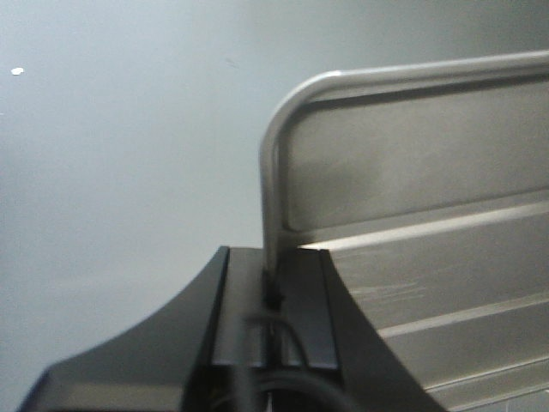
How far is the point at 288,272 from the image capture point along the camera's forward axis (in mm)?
106

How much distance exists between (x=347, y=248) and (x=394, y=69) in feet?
0.192

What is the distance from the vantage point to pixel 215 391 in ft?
0.248

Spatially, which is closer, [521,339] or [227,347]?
[227,347]

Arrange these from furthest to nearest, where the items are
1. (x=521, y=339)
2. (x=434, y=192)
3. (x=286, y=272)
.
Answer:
(x=521, y=339)
(x=434, y=192)
(x=286, y=272)

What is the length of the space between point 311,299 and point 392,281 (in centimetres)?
7.5

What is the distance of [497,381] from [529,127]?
12.8cm

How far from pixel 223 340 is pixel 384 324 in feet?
0.346

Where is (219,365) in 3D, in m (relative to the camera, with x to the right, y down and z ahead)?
(-0.008, 0.032, 0.076)

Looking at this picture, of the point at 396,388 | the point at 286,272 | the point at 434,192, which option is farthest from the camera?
the point at 434,192

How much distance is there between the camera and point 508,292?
0.178 metres

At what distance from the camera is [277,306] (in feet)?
0.311

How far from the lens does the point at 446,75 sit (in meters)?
0.119

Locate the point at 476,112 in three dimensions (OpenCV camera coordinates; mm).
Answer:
(65, -23, 132)

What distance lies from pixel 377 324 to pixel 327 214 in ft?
0.204

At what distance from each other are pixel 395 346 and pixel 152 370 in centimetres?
13.8

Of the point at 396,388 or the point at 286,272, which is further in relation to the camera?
the point at 286,272

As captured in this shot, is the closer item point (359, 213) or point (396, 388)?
point (396, 388)

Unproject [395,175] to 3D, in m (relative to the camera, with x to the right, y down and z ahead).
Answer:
(0.041, -0.003, 0.134)

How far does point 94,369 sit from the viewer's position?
0.206 feet

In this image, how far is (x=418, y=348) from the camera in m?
0.180

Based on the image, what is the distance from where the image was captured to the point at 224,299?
0.321ft

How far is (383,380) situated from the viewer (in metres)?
0.068
